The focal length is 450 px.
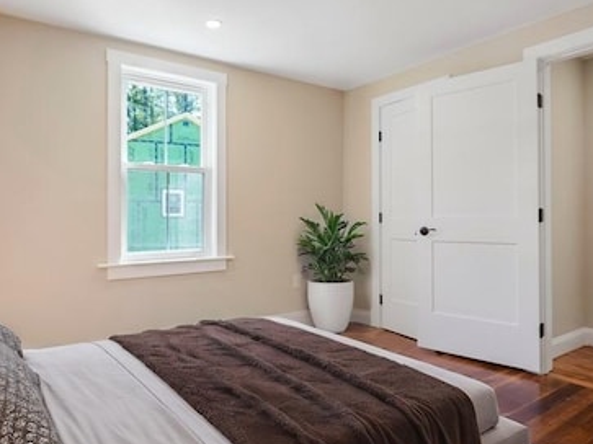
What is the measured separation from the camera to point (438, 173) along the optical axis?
3690mm

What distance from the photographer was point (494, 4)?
115 inches

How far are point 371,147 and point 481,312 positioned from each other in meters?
1.88

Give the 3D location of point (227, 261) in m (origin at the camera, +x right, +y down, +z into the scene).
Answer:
(-0.62, 0.35, 3.95)

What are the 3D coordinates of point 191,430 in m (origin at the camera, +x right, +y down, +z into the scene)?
(-0.29, 0.58, 1.24)

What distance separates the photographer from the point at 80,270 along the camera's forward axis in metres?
3.19

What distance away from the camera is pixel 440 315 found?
12.0ft

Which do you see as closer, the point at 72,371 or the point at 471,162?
the point at 72,371

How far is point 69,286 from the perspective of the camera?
124 inches

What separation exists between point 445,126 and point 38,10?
306 cm

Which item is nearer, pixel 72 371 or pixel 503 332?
pixel 72 371

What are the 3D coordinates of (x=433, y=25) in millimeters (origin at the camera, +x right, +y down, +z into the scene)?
(971, -1410, 3213)

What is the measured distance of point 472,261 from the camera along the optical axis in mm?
3481

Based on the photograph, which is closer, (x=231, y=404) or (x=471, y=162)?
(x=231, y=404)

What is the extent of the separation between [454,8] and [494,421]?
2.52 m

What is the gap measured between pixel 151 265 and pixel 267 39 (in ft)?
6.48

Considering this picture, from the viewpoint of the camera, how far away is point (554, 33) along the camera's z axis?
3.09m

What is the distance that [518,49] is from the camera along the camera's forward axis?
330cm

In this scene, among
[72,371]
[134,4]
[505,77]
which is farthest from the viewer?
[505,77]

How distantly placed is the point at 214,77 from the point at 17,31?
4.88 ft

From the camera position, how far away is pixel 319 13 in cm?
298

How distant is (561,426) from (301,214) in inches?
106

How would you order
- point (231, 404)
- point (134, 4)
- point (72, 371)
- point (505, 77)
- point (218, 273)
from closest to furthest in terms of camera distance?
point (231, 404)
point (72, 371)
point (134, 4)
point (505, 77)
point (218, 273)
